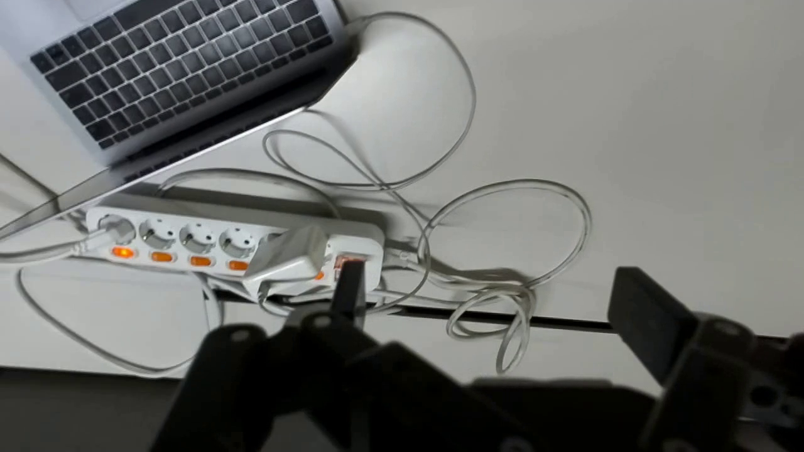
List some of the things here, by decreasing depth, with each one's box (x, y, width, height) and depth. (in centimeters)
white cable: [14, 269, 210, 110]; 67.0 cm
white cable: [263, 13, 328, 361]; 64.6 cm
white power strip: [86, 194, 298, 101]; 51.7 cm
white cable: [154, 169, 186, 49]; 51.5 cm
white cable: [0, 223, 133, 45]; 47.8 cm
silver laptop: [0, 0, 357, 240]; 45.7 cm
white power adapter: [241, 225, 88, 74]; 42.7 cm

